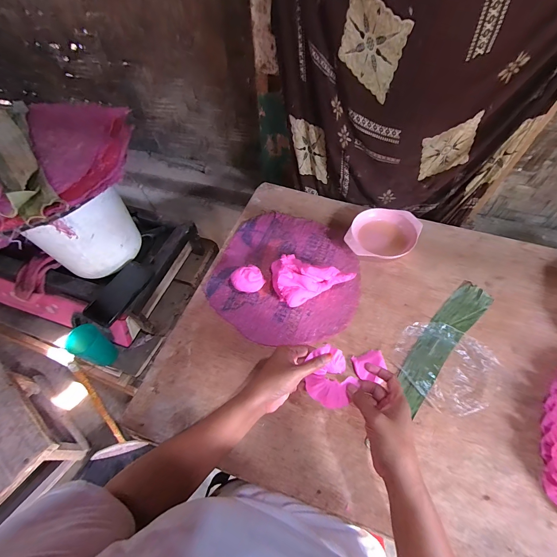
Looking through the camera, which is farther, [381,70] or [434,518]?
[381,70]

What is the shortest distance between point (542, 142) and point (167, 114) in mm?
1002

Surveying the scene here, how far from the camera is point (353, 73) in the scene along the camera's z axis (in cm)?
54.5

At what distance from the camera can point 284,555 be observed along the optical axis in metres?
0.26

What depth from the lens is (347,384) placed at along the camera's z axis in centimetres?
42.0

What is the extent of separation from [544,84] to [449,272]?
35.5cm

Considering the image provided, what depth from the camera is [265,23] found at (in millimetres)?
570

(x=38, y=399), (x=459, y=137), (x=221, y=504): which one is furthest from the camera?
(x=38, y=399)

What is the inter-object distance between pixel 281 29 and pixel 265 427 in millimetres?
706

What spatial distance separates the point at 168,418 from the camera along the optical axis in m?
0.49

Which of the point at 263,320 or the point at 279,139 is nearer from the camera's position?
the point at 263,320

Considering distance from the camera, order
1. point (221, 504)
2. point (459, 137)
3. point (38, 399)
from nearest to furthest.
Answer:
point (221, 504), point (459, 137), point (38, 399)

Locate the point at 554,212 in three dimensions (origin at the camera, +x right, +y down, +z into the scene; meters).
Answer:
(0.743, -0.178, 0.784)

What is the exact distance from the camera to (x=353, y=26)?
49.4cm

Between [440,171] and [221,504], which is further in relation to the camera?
[440,171]

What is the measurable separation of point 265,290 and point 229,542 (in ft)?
1.38

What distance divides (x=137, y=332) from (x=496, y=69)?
946mm

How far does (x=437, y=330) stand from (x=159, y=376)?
531 millimetres

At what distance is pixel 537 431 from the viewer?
483 millimetres

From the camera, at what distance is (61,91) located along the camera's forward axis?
989 mm

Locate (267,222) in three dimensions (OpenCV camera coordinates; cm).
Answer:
(-2.7, -14.0, 73.2)

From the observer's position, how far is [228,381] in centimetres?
52.3

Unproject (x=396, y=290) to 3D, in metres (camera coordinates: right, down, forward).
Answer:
(0.255, 0.025, 0.631)
